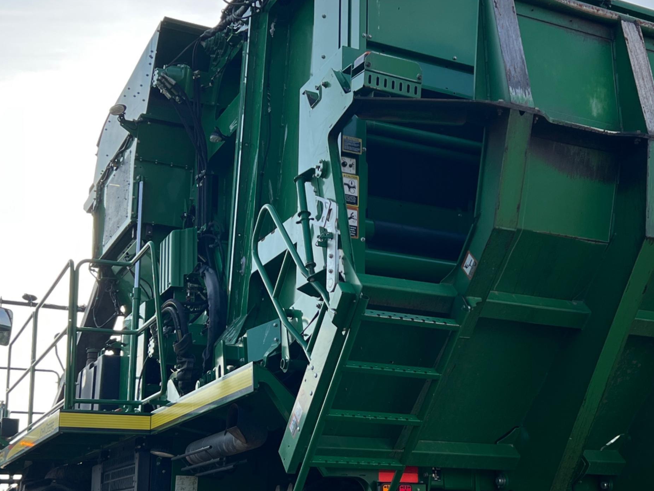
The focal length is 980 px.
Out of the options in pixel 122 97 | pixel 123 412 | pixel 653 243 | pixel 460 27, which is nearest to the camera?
pixel 653 243

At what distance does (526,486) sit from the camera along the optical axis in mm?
4707

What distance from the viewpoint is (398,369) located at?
429 cm

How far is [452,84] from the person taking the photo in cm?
507

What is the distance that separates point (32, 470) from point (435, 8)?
559cm

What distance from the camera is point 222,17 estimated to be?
669 centimetres

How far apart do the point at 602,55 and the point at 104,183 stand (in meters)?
5.39

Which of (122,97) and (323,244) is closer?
(323,244)

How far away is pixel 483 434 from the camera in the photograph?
474cm

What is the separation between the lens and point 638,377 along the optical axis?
4.73m

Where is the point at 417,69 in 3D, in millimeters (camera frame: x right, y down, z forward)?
(402, -766, 4384)

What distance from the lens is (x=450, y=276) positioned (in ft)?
14.5

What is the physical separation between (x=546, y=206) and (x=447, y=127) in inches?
32.4

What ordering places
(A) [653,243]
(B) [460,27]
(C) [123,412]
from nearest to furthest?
1. (A) [653,243]
2. (B) [460,27]
3. (C) [123,412]

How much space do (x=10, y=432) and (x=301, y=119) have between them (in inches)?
226

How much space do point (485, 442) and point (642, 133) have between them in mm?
1646

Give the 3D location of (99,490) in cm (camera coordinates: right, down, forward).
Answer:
(-177, 191, 762)

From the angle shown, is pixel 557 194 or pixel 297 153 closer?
pixel 557 194

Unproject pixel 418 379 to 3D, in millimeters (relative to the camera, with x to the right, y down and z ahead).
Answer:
(413, 603, 4393)

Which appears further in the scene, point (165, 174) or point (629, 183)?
point (165, 174)

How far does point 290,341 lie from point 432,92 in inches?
55.4

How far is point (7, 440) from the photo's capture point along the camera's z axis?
9.24m

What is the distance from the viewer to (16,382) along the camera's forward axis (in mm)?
9272
